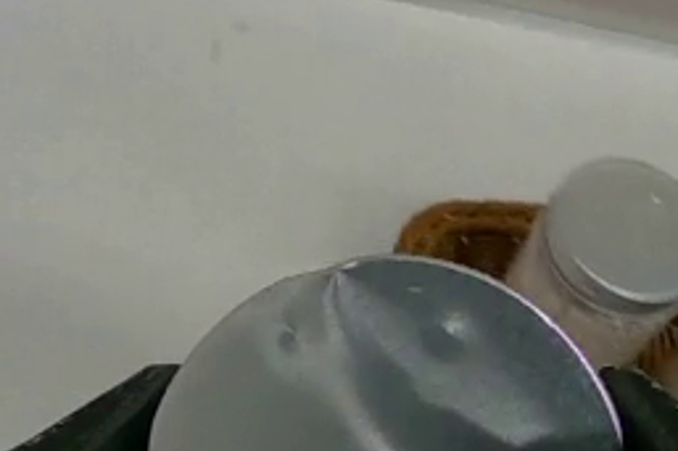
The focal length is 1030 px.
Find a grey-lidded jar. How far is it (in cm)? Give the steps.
Position in the image: (616, 257)
Opposite edges: (552, 195), (676, 310)
Size in the image = √((676 - 552)² + (310 - 195)²) = 169 px
Physical size ≈ 5.6 cm
Distance from the camera = focal length × physical size / size in the image = 1030 × 5.6 / 169 = 34.1 cm
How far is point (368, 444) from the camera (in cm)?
11.6
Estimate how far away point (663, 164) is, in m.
0.584
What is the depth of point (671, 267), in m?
0.344
